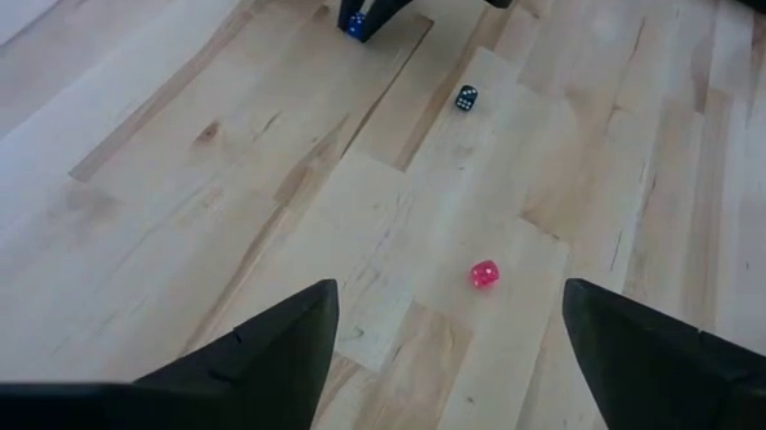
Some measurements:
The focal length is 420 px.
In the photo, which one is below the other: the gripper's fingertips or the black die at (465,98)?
the gripper's fingertips
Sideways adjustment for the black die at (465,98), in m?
right: 0.028 m
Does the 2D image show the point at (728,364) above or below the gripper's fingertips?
below
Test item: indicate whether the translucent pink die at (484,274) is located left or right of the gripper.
right
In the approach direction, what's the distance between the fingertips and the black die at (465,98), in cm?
24.1 cm
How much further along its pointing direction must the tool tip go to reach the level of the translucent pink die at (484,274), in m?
0.142 m
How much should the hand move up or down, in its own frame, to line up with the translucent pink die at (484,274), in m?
down: 0.067 m
